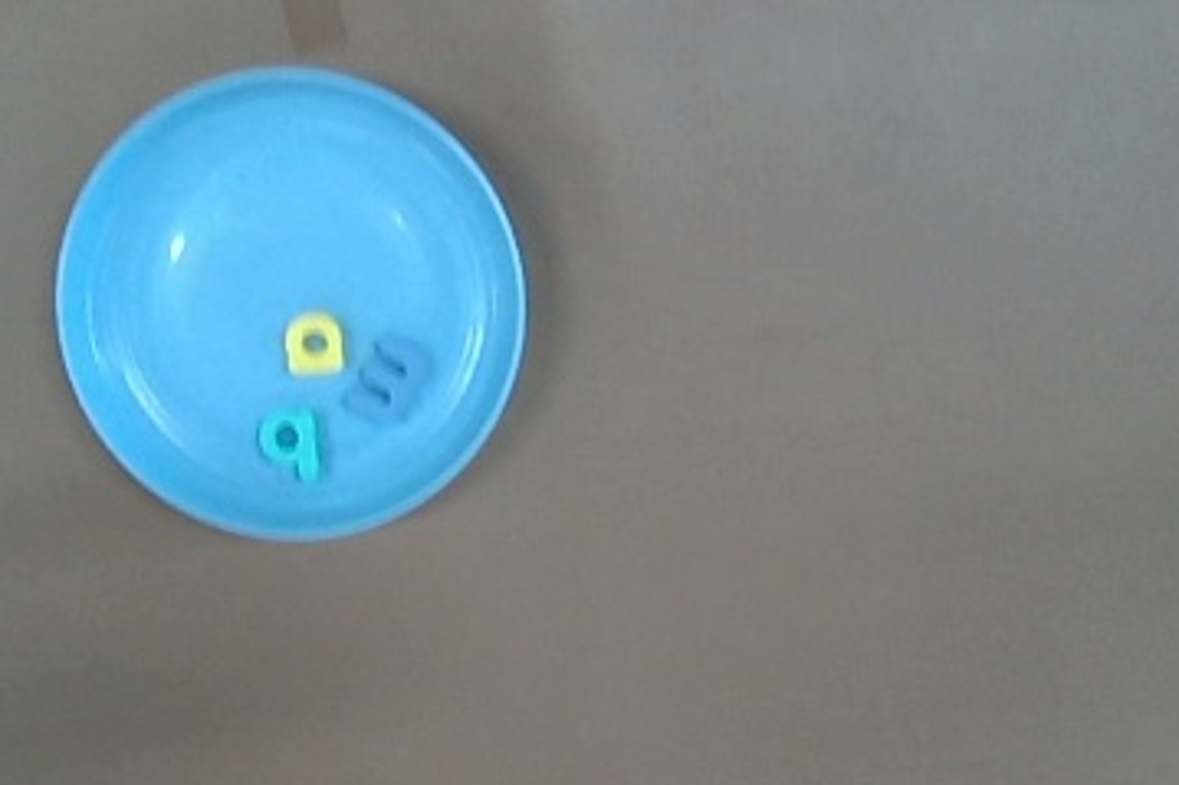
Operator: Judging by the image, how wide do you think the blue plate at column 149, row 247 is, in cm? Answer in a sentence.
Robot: The width across the blue plate at column 149, row 247 works out to 19.8 cm.
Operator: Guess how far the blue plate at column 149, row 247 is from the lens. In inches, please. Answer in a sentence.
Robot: The camera is separated from the blue plate at column 149, row 247 by 21.6 in.
